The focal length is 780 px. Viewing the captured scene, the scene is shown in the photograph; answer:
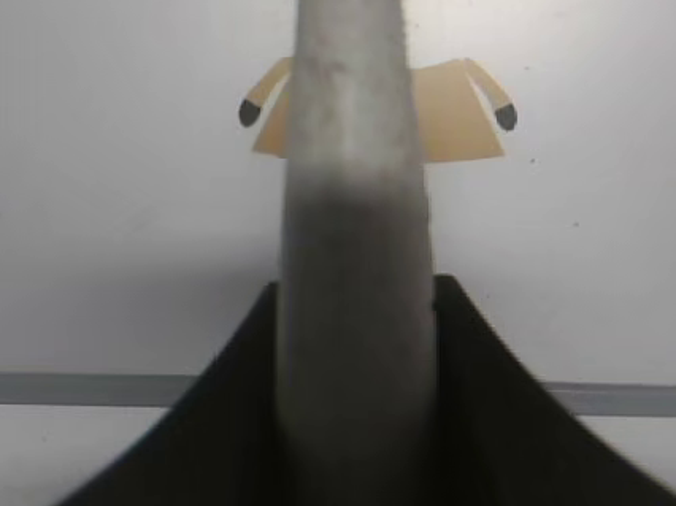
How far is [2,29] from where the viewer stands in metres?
0.195

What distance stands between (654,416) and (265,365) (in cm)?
13.7

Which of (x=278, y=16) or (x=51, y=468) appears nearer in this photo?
(x=278, y=16)

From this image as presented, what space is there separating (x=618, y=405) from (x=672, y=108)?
0.074m

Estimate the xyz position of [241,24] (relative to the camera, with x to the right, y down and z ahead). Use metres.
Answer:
(-0.024, -0.056, 0.189)

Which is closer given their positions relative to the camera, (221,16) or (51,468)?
(221,16)

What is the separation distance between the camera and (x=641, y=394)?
195 mm

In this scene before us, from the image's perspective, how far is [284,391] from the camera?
9.7 cm

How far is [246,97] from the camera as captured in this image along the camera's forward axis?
0.192 meters

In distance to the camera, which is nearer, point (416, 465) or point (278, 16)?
point (416, 465)

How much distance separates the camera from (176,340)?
0.203 metres

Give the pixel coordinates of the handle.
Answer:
(349, 67)

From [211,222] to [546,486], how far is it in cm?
13.9

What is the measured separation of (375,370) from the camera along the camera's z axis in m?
0.095

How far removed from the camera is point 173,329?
203 mm

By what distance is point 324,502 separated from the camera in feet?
0.307

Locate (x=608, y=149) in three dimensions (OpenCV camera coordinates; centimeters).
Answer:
(6.6, -2.5, 18.6)
